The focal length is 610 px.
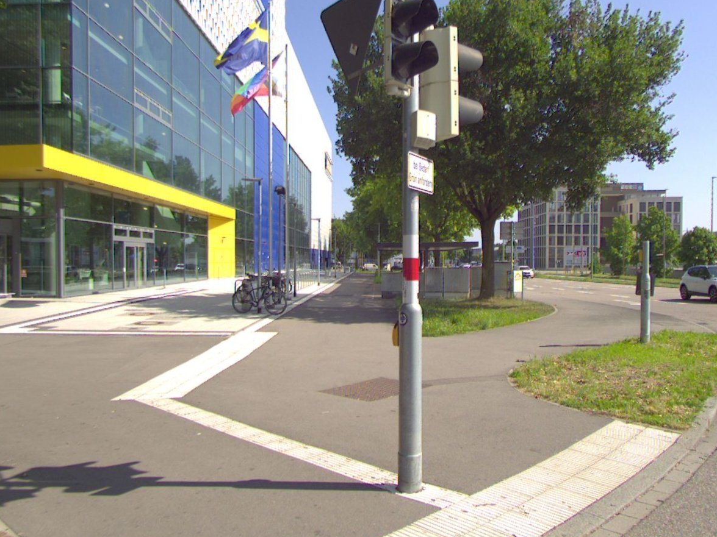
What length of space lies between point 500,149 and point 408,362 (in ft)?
33.3

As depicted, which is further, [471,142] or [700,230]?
[700,230]

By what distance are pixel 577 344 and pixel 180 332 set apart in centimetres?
869

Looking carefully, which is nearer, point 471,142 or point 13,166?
point 471,142

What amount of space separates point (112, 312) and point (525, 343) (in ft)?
41.0

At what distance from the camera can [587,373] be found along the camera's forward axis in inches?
325

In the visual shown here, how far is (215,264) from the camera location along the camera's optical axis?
4343cm

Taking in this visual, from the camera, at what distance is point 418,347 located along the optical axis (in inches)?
451

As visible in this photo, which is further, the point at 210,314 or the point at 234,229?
the point at 234,229

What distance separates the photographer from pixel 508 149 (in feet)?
59.3

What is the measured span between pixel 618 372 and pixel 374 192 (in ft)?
142

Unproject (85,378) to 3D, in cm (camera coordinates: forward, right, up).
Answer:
(889, -406, -157)

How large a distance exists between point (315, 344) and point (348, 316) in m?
6.12

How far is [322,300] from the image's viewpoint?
81.6 ft

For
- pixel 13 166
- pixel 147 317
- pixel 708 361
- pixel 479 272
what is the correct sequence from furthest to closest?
1. pixel 479 272
2. pixel 13 166
3. pixel 147 317
4. pixel 708 361

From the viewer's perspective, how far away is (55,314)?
700 inches

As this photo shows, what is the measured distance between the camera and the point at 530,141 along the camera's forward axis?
18575 millimetres

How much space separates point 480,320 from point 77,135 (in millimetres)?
44642

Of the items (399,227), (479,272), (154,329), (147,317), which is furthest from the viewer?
(399,227)

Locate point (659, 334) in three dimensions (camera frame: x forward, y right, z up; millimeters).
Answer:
(11839, 5802, -1231)

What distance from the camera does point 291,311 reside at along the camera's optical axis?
773 inches

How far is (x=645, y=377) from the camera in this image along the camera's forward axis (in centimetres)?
800

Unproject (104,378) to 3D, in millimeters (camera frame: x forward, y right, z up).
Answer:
(8811, -3745, -1557)
